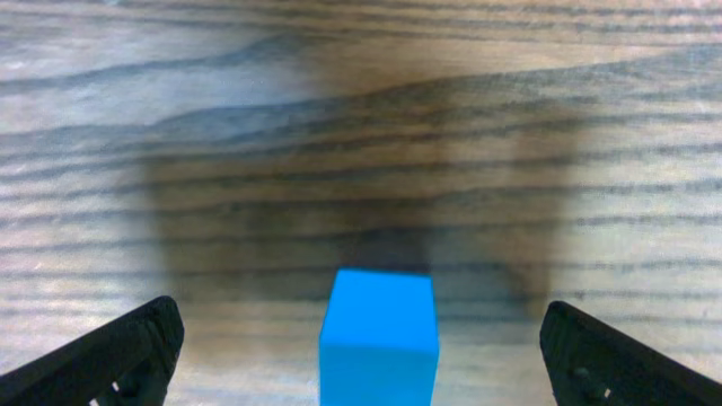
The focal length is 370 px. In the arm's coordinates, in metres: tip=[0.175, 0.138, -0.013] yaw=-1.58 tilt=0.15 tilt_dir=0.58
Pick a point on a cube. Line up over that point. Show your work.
Cube: at (378, 345)
Going straight down, the gripper lands at: (360, 320)
Error right in the picture ≈ 0.006 m
Error up in the picture ≈ 0.009 m (measured parallel to the ground, though from here the point appears below the landing spot)
Picture right, in the arm's axes = (cos(yaw), sin(yaw)) = (cos(-1.58), sin(-1.58)) = (-0.009, -1.000)
Picture up, in the arm's axes = (-sin(yaw), cos(yaw)) = (1.000, -0.009)
Move = error right × picture right + error up × picture up = 0.006 × (-0.009, -1.000) + 0.009 × (1.000, -0.009) = (0.009, -0.006) m
New position = tip + move = (0.175, 0.138) + (0.009, -0.006) = (0.184, 0.132) m
Length of the move = √(0.009² + (-0.006)²) = 0.011 m
Already lined up (within 0.02 m)? 0.011 < 0.02, so yes
